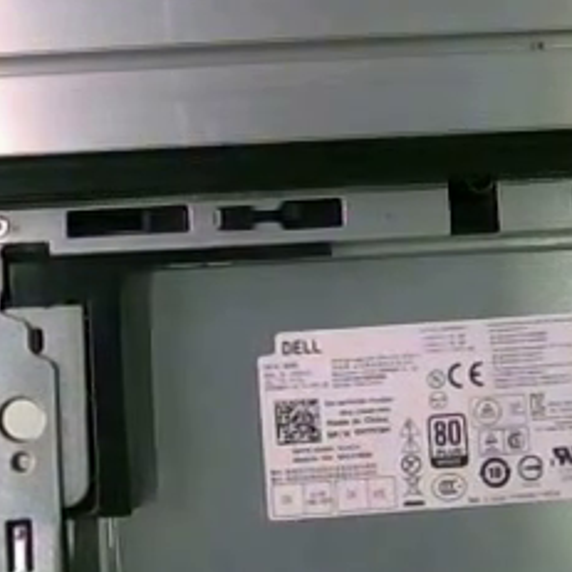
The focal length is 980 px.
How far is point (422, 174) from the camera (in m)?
0.214
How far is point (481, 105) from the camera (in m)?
0.387
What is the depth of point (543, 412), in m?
0.224
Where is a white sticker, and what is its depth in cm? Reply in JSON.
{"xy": [429, 414], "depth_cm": 22.3}
